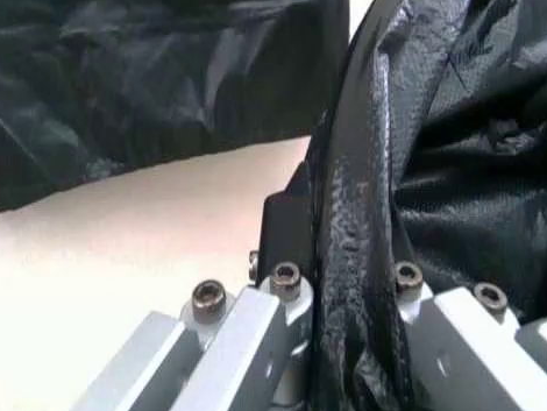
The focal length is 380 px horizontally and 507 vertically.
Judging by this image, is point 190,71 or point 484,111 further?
point 190,71

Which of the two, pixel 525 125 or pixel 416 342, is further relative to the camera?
pixel 525 125

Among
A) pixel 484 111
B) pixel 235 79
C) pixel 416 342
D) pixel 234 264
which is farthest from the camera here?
pixel 234 264

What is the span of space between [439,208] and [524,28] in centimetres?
5.9

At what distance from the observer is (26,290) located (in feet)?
1.007

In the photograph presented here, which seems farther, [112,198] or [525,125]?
[112,198]

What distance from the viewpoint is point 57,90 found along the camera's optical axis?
26.8cm

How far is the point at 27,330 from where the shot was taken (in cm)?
31.4

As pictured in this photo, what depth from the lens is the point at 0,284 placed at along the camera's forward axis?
29.7 centimetres

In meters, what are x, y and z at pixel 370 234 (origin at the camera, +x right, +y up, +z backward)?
(0.024, -0.005, -0.092)

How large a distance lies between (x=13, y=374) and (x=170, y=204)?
0.159 metres

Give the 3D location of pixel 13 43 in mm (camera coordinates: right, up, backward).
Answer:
(-169, 79, -250)

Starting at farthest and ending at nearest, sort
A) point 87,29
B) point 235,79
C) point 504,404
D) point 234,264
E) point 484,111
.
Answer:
point 234,264
point 235,79
point 87,29
point 484,111
point 504,404

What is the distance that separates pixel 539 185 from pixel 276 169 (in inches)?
11.35

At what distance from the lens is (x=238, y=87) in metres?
0.313

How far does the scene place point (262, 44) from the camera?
12.27 inches

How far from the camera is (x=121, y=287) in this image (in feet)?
1.145

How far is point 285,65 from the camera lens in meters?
0.324

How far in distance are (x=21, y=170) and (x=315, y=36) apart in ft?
0.785

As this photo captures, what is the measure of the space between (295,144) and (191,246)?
0.141m

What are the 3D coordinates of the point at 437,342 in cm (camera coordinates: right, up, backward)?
(3.3, -2.1, -7.6)

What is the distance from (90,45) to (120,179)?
90 mm

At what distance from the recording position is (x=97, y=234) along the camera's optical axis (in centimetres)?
32.8
